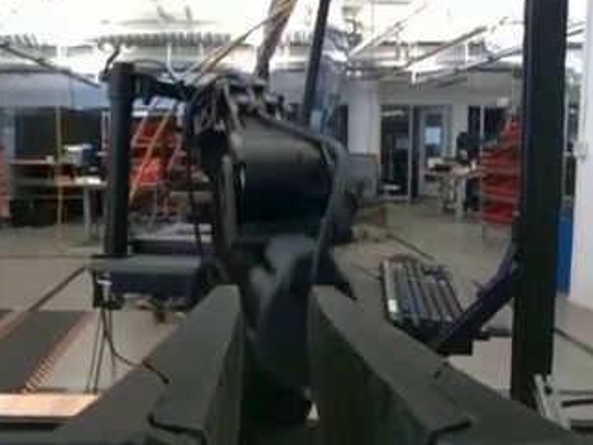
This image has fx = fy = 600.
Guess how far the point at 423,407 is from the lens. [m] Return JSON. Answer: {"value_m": 0.066}
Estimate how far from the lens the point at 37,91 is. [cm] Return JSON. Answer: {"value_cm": 570.9}
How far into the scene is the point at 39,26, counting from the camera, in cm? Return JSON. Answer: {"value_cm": 545.2}
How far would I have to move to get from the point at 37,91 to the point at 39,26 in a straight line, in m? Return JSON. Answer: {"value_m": 0.639}
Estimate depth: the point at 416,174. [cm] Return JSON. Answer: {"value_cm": 615.2}
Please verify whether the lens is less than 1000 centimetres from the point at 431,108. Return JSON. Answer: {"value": true}
